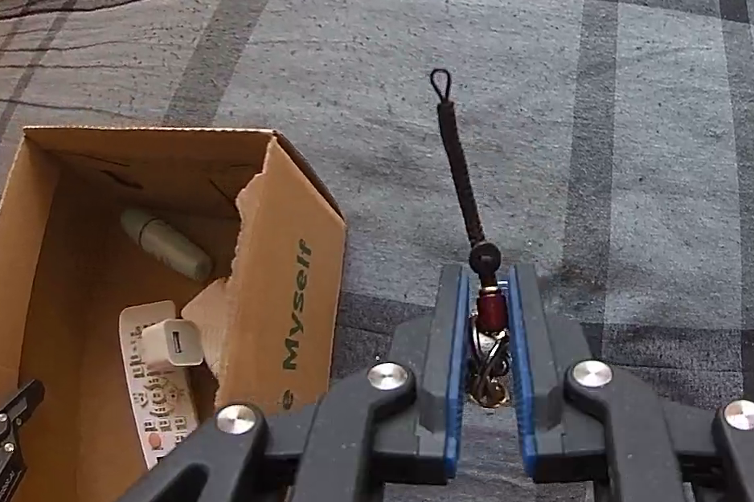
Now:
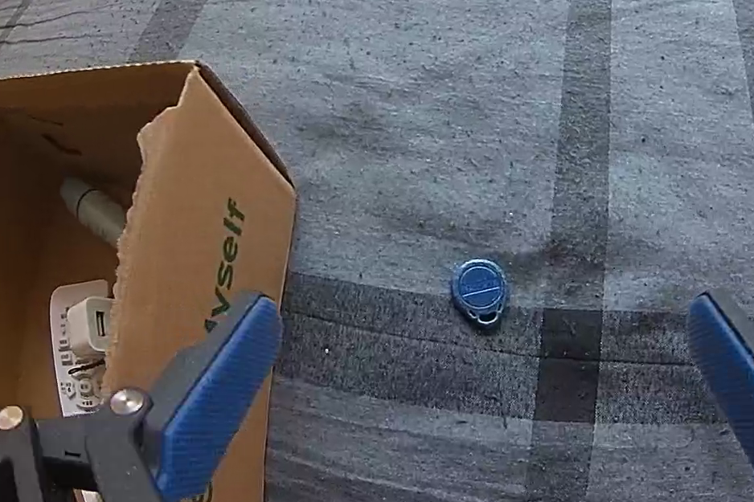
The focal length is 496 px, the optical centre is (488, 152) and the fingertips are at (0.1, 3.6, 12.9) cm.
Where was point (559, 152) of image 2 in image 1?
[570, 190]
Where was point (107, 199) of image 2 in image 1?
[169, 229]
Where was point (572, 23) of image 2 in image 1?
[581, 72]
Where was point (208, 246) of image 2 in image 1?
[286, 280]
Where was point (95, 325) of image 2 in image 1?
[172, 343]
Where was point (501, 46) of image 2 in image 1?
[520, 95]
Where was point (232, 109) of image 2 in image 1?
[302, 167]
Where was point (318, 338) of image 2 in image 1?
[370, 348]
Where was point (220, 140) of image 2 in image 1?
[294, 195]
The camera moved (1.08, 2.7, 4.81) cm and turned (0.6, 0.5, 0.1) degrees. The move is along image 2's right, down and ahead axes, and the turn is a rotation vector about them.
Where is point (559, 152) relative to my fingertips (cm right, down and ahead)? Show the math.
Match in image 1: (570, 190)
Lens distortion: small
With the camera's turn undone = (570, 190) rotated by (-0.6, -0.5, -0.1) degrees = (566, 195)
Shift in y = 195 − 152 = 43 px
Pixels from centre = 195 − 152 = 43 px
Depth = (focal length × move down − pixels from centre × move ahead) / shift = (496 × 2.7 − 43 × 4.81) / 43 = (1339.2 − 206.83) / 43 = 1132.37 / 43 = 26.3 cm
Right of the camera = (x − centre x) × depth / focal length = (559 − 488) × 26.3 / 496 = 3.8 cm
Down from the camera = (y − centre y) × depth / focal length = (152 − 152) × 26.3 / 496 = 0.0 cm
From the fingertips = (right, down, depth) − fingertips = (3.8, 0.0, 26.3) − (0.1, 3.6, 12.9) = (3.7, -3.6, 13.4) cm
Would the fingertips close on that exact spot? no
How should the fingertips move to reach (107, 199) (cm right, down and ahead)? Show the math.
Match in image 1: (169, 229)
Lens distortion: too large to triangulate
Depth ≈ 23.5 cm
Right of the camera ≈ -23.2 cm
Down from the camera ≈ 2.9 cm
From the fingertips = (right, down, depth) − fingertips = (-23.2, 2.9, 23.5) − (0.1, 3.6, 12.9) = (-23.3, -0.7, 10.6) cm
Would the fingertips close on that exact spot? no
